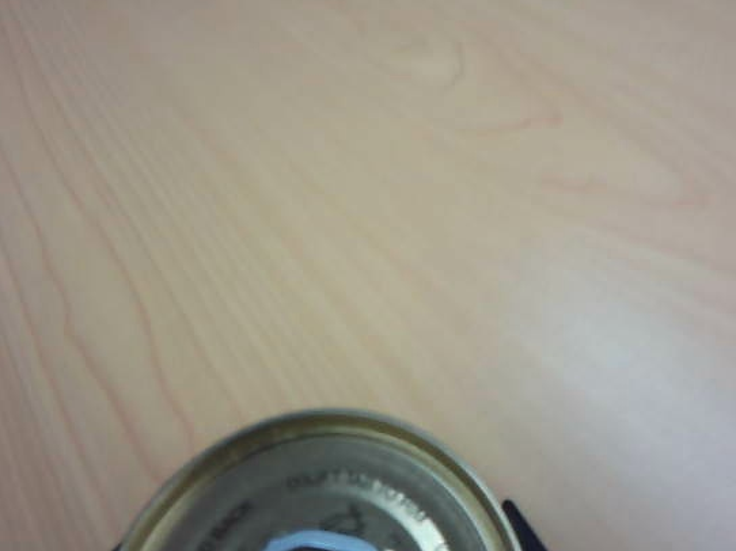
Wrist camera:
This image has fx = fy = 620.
the gold lid at column 318, row 528 observed depth: 0.084 m
point column 323, row 83 depth estimate: 0.327 m
closer: point column 251, row 59 or point column 364, row 479: Point column 364, row 479
point column 614, row 111 distance from viewpoint: 0.277 m
foreground pick, point column 469, row 269 vs point column 367, row 31: Point column 469, row 269
point column 727, row 464 distance from viewpoint: 0.168 m
spatial distance the gold lid at column 318, row 528 to point column 251, row 59: 0.317 m
